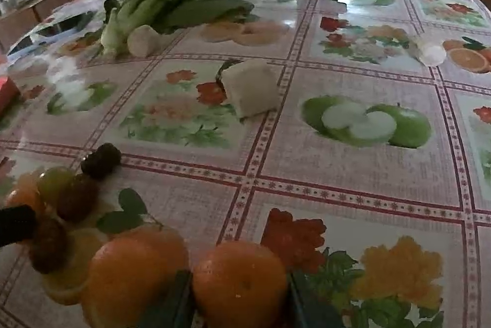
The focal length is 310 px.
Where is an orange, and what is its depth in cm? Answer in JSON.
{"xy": [240, 284], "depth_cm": 10.1}
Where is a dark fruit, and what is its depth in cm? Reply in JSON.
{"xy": [78, 199], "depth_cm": 15.5}
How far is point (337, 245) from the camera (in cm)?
13.3
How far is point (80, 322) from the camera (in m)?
0.128
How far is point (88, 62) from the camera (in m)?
0.283
